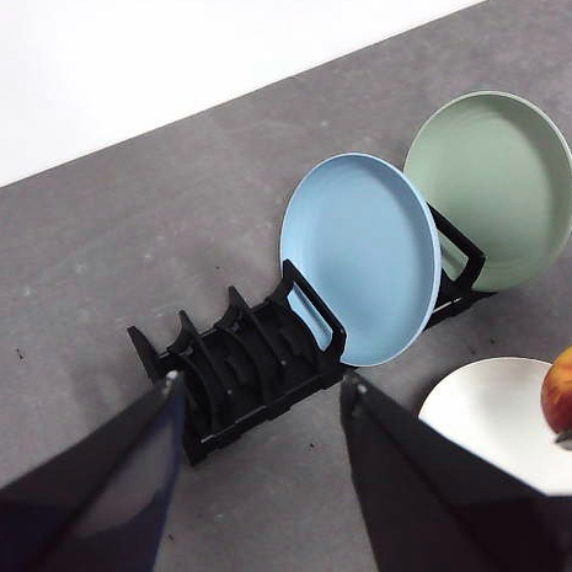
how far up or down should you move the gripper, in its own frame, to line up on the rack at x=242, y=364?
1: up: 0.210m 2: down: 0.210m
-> 2: down: 0.210m
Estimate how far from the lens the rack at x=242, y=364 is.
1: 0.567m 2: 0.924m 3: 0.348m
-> 1: 0.567m
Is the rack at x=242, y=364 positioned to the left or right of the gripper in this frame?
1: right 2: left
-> 2: left
